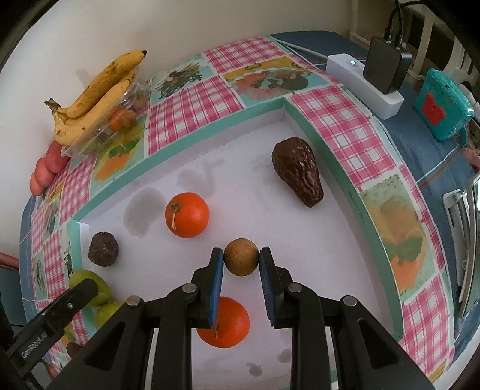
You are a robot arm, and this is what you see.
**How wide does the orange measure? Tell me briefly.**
It measures about 0.035 m.

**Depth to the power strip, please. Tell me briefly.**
Somewhere near 0.149 m.

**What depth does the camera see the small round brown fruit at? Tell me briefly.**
0.119 m, roughly.

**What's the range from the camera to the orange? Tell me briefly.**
Its depth is about 0.131 m.

